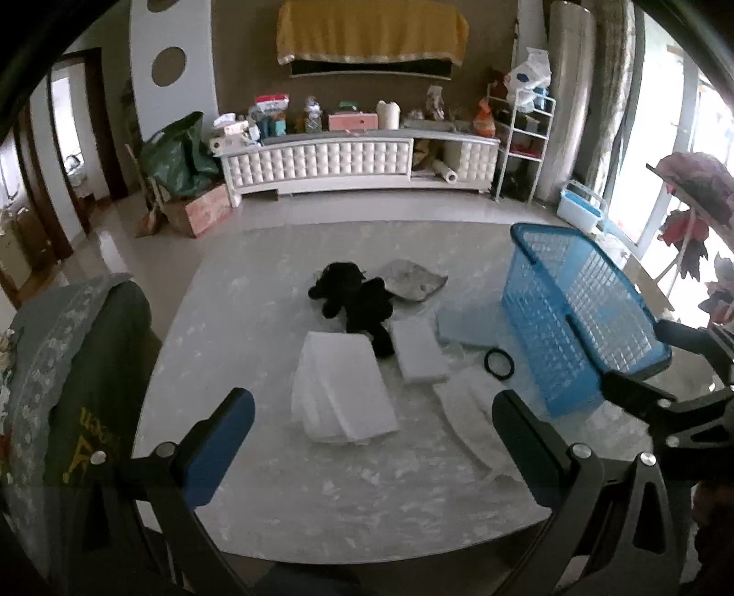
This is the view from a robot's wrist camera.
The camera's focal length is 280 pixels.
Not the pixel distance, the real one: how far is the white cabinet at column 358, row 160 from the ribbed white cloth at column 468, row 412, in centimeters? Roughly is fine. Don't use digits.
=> One hundred fifty-three centimetres.
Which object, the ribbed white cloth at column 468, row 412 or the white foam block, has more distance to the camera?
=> The white foam block.
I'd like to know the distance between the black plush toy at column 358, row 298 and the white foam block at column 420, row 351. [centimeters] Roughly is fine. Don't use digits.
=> Ten centimetres.
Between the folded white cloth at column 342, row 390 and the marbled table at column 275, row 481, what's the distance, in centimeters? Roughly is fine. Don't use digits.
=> Thirteen centimetres.
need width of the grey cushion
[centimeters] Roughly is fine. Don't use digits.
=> Ten centimetres.
